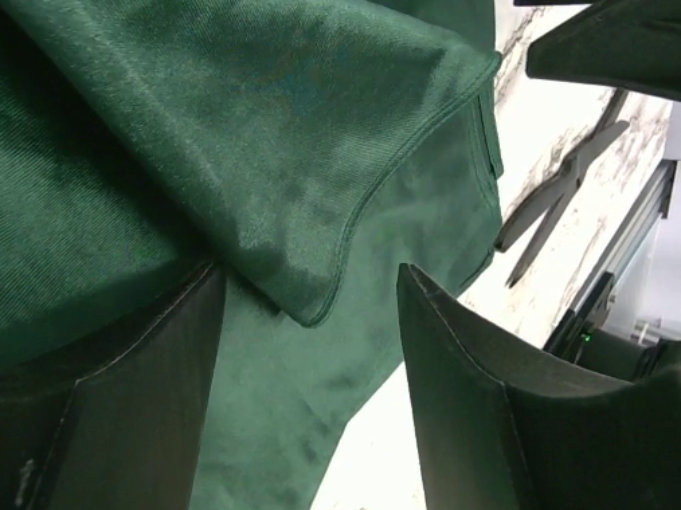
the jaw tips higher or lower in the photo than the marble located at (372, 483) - higher
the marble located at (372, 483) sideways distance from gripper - right 2.9 centimeters
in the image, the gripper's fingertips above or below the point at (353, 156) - below
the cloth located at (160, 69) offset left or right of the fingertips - left 3.4 centimeters
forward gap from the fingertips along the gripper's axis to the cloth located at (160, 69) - 2.2 centimeters
